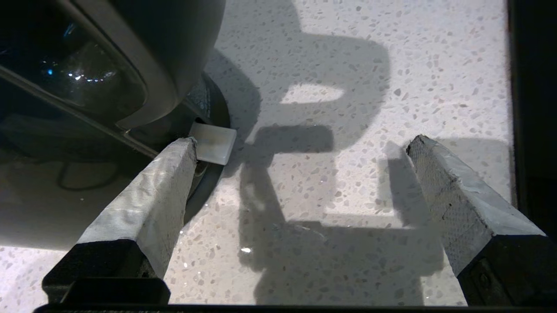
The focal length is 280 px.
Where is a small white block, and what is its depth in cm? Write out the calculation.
Location: (215, 137)
Edge pixels: (207, 161), (214, 126)
Size in pixels = √((214 - 207)² + (161 - 126)²) = 36 px
Physical size ≈ 1.9 cm
Distance from the camera = focal length × physical size / size in pixels = 280 × 1.9 / 36 = 14.8 cm
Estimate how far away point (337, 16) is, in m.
0.19
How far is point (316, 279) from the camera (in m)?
0.14
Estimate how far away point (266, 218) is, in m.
0.16
